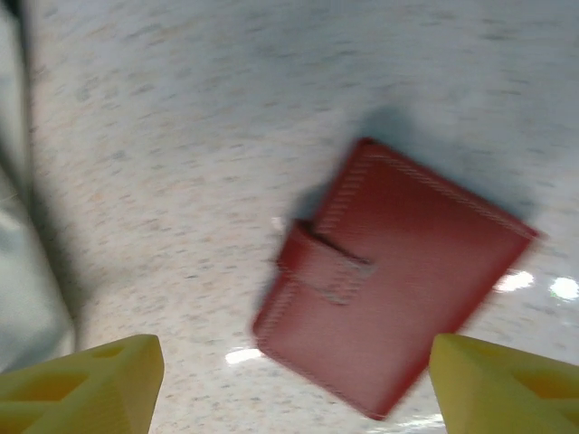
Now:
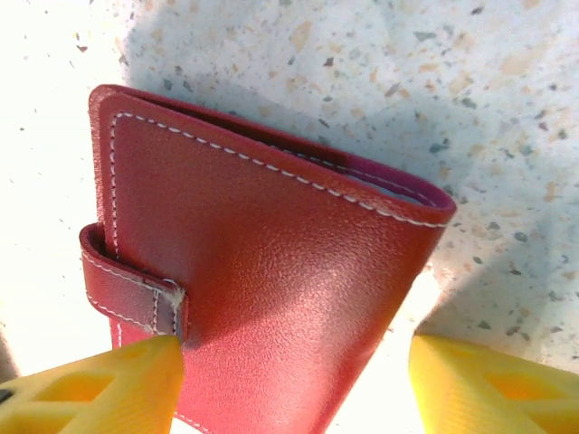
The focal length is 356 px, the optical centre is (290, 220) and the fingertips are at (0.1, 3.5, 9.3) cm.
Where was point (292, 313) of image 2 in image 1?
[444, 283]
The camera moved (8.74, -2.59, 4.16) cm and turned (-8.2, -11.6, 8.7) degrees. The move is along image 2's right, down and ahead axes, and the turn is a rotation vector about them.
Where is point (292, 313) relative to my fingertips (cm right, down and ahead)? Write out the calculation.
Match in image 1: (444, 283)
Lens distortion: small
Without the rotation = (444, 283) rotated by (8.2, 11.6, -8.7) degrees = (542, 203)
Disparity in x = 542 - 292 = 250 px
Pixels from centre = 542 - 290 = 252 px
Depth = (focal length * move right - pixels from centre * move ahead) / disparity = (356 * 8.74 - 252 * 4.16) / 250 = (3111.44 - 1048.32) / 250 = 2063.12 / 250 = 8.3 cm
Right of the camera = (x - centre x) * depth / focal length = (292 - 290) * 8.3 / 356 = 0.0 cm
Down from the camera = (y - centre y) * depth / focal length = (313 - 220) * 8.3 / 356 = 2.2 cm
Offset = (right, down, depth) - fingertips = (0.0, 2.2, 8.3) - (0.1, 3.5, 9.3) = (-0.1, -1.3, -1.0) cm
Would the fingertips close on that exact spot? maybe
